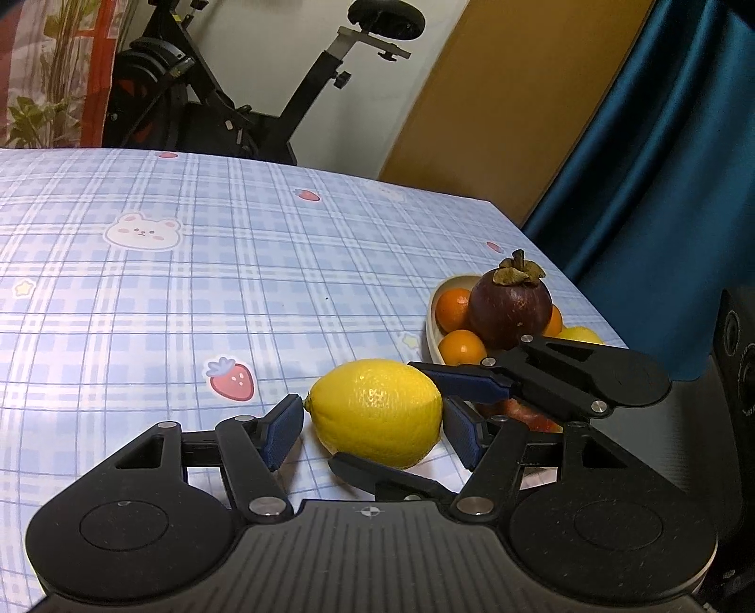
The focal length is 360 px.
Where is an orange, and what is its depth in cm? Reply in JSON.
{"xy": [462, 345], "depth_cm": 22.1}
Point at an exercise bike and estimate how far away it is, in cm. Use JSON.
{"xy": [150, 109], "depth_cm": 80.0}
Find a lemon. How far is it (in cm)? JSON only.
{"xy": [373, 409], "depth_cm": 14.2}
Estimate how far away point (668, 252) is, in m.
0.43
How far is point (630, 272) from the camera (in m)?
0.50
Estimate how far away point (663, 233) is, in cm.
43.0
